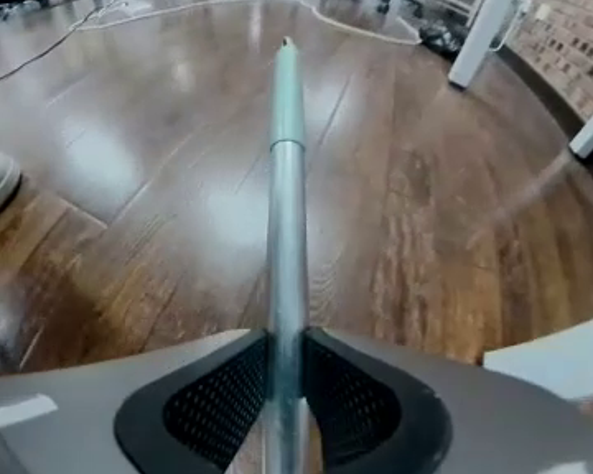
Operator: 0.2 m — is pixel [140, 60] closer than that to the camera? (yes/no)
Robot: No
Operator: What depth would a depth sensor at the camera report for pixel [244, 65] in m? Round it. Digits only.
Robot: 0.43
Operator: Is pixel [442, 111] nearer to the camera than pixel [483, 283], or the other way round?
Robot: pixel [483, 283]
